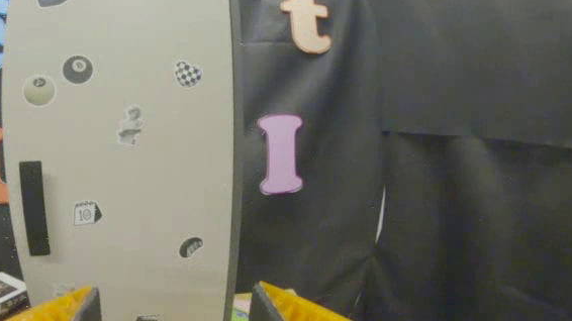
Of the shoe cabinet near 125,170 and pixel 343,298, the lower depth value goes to the shoe cabinet near 125,170.
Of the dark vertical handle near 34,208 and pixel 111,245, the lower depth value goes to the dark vertical handle near 34,208.
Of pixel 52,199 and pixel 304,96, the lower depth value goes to pixel 52,199.
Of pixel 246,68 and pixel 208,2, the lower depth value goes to pixel 208,2.
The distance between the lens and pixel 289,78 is 130 centimeters.
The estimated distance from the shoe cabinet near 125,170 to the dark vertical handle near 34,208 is 15 centimeters.
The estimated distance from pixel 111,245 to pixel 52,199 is 13 centimeters.
